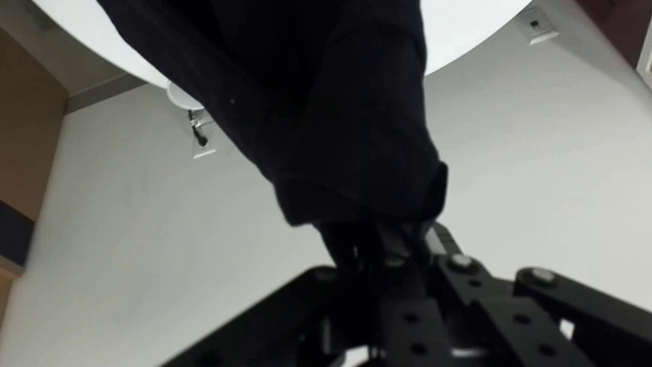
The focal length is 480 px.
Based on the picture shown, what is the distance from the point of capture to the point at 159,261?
3.975 feet

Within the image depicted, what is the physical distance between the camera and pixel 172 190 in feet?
4.372

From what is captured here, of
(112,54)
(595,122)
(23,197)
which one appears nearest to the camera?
(112,54)

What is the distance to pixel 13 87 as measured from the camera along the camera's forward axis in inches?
56.75

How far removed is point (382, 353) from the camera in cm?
9.8

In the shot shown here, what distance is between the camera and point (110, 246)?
128.9cm

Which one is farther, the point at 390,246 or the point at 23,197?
the point at 23,197

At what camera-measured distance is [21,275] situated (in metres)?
1.312

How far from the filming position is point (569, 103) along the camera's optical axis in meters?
1.094

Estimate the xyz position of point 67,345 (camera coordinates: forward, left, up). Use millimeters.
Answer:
(1155, 637, -399)

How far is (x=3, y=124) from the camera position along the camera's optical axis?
1364 millimetres

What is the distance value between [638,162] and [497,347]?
3.499 feet

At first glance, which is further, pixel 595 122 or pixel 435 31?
pixel 595 122

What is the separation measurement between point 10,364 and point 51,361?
122mm

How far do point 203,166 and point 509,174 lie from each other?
80.4 cm

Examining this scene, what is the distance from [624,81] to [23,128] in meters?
1.633

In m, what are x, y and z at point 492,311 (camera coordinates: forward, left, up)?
(0.101, -0.035, -0.027)
